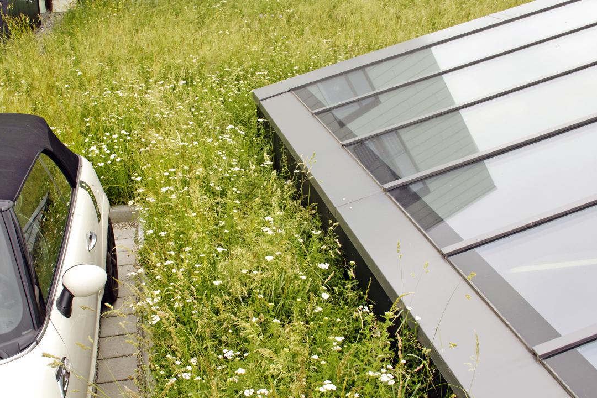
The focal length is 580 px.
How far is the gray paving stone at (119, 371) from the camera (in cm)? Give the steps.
Opposite edges: (96, 372), (137, 366)
Actual size ≈ 30.1 cm
Size in pixels = √((137 - 96)² + (372 - 366)²) = 41 px
Distance = focal length · actual size / size in pixels = 580 · 30.1 / 41 = 425.8 cm
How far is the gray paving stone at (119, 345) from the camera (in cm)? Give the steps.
Opposite edges: (98, 352), (136, 347)
Actual size ≈ 29.2 cm
Size in pixels = √((136 - 98)² + (352 - 347)²) = 38 px
Distance = focal length · actual size / size in pixels = 580 · 29.2 / 38 = 445.7 cm
